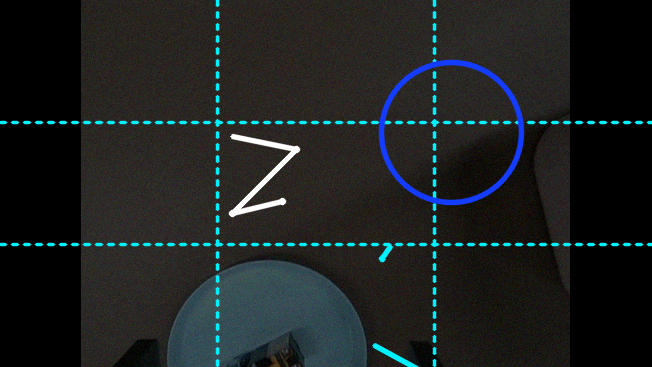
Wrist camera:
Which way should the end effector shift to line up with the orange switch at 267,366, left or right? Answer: left
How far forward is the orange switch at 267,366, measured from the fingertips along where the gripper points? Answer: 200 millimeters
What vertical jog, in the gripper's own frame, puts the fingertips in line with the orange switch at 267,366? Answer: 98 millimeters down
